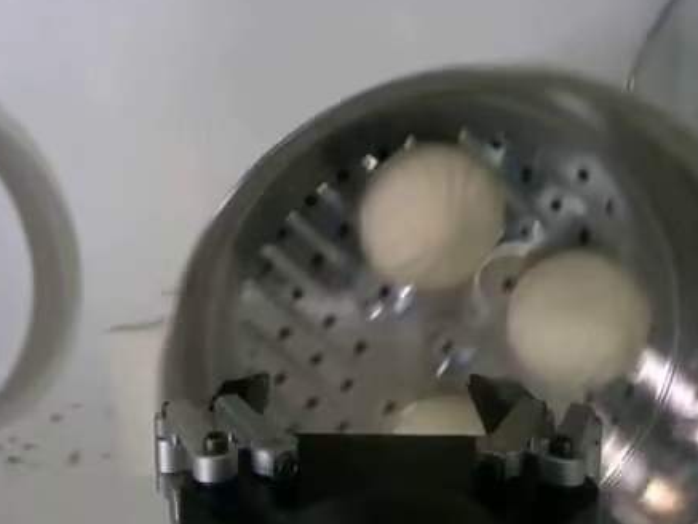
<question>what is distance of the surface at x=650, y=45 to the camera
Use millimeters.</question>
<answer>Estimated at 438 millimeters.</answer>
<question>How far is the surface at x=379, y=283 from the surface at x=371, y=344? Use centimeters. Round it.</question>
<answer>That's roughly 4 centimeters.</answer>
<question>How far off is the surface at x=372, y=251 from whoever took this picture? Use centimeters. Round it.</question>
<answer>Around 28 centimeters.</answer>
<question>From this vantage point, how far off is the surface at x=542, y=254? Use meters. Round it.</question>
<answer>Roughly 0.31 meters from the viewpoint.</answer>
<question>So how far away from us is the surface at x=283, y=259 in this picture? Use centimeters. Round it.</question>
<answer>Somewhere near 31 centimeters.</answer>
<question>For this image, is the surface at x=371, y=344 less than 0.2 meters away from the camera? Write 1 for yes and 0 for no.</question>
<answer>0</answer>
